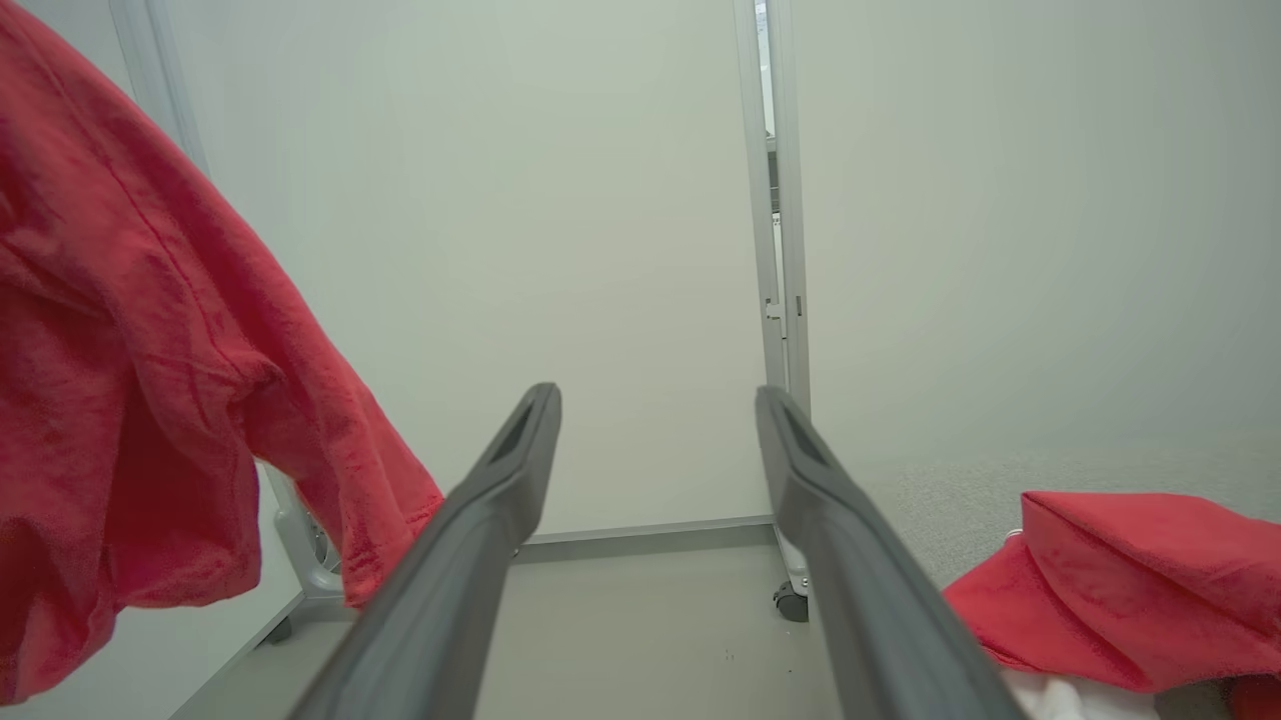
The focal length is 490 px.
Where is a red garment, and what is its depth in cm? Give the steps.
Position in the image: (1123, 598)
Edge pixels: (1111, 684), (1114, 494)
Size in the image = √((1114 − 1111)² + (684 − 494)²) = 190 px
Real size ≈ 9.9 cm
Depth = focal length × real size ÷ size in the image = 490 × 9.9 ÷ 190 = 25.5 cm
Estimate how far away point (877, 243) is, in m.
0.803
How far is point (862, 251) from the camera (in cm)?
80.8
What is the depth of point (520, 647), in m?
0.814
